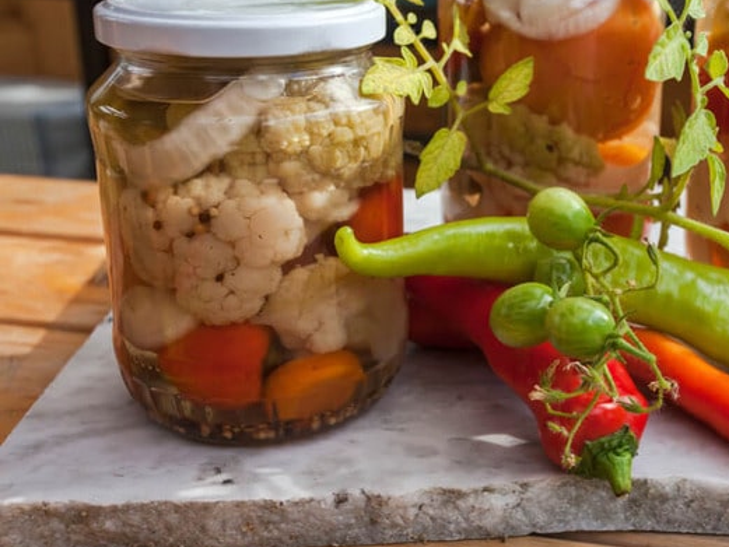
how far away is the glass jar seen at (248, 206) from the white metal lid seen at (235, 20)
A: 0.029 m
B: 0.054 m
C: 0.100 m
B
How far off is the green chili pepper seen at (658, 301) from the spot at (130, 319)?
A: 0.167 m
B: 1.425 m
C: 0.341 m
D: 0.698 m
A
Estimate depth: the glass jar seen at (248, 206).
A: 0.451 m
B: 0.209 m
A
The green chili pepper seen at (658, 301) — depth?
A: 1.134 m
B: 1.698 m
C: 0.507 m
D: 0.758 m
C
